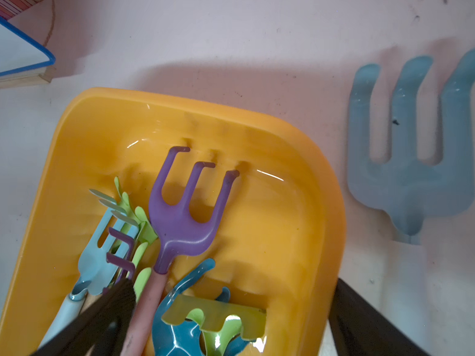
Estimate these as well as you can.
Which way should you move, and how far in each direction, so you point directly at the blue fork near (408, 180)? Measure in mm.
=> To center the blue fork near (408, 180) on the tool axis, the gripper moves 112 millimetres to the right and 25 millimetres up.
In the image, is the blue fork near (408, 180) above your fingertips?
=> Yes.
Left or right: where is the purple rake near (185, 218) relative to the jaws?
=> Horizontally, the purple rake near (185, 218) is offset from the gripper to the left.
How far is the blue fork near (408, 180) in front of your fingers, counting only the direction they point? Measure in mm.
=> The forward offset of the blue fork near (408, 180) from the gripper's fingertips along the tool axis is 54 millimetres.
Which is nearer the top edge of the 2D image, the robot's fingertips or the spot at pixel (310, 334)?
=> The robot's fingertips are nearer the top of the 2D image than the spot at pixel (310, 334).
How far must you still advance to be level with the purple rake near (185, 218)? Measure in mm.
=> In the pointing direction, the distance still to close between the jaws and the purple rake near (185, 218) is 70 millimetres.
